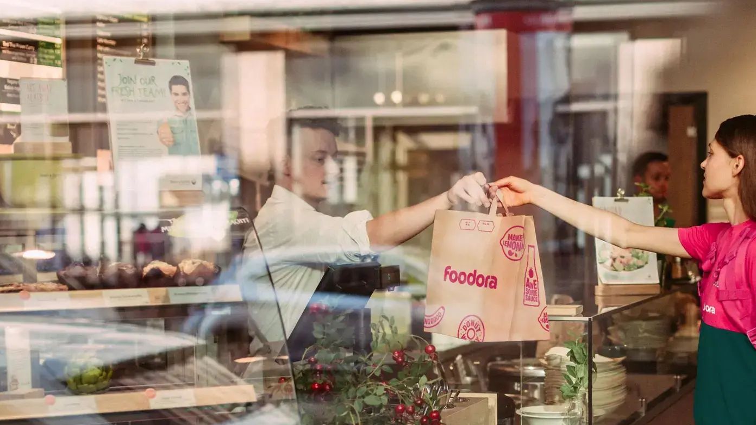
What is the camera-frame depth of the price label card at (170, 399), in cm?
226.6
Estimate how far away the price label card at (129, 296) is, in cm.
230.1
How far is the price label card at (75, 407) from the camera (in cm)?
224.0
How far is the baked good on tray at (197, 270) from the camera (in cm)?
236.9
